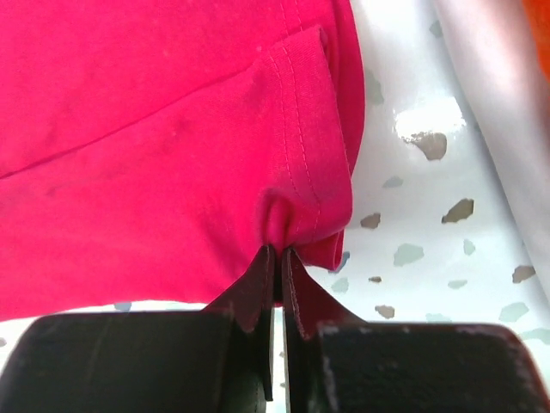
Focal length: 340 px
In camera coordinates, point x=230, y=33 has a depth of 13.2 centimetres.
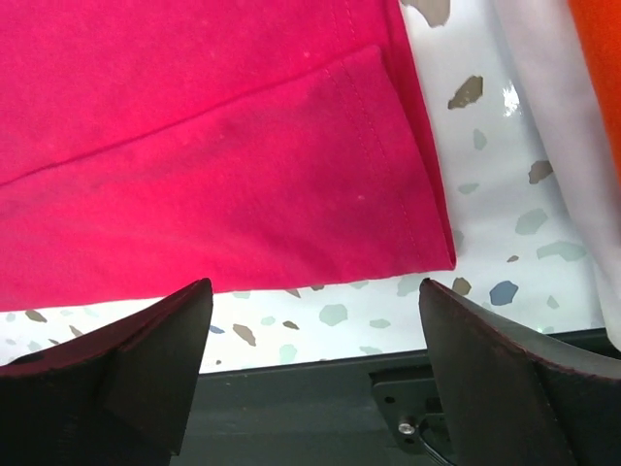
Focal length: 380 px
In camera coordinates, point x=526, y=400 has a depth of 7.2 centimetres.
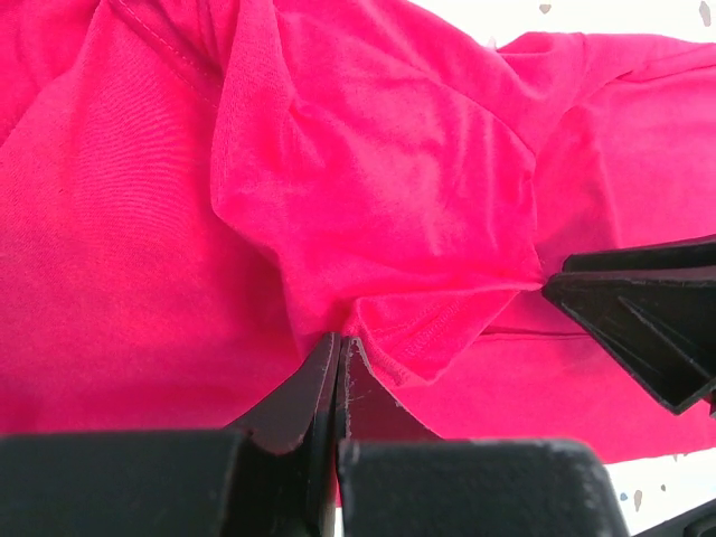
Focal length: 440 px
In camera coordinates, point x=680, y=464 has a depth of 37.0 centimetres.
